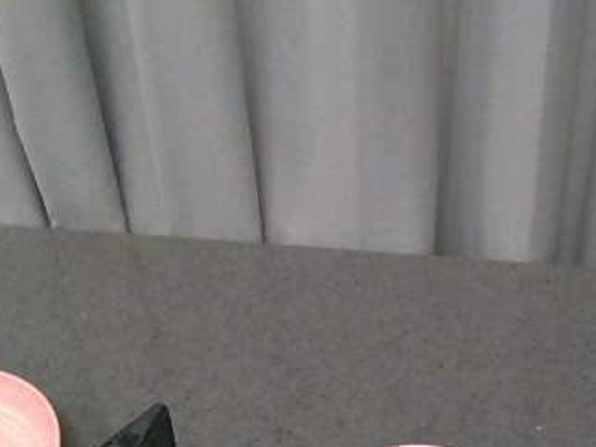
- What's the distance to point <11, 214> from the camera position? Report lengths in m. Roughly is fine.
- About 0.81 metres
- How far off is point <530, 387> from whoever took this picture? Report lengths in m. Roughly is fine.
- About 0.53 metres
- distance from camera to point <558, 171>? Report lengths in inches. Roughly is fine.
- About 26 inches
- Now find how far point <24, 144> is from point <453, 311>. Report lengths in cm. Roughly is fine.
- About 44 centimetres
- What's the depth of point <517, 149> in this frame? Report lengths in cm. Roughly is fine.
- About 65 centimetres
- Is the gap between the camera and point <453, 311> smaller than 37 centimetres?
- Nope
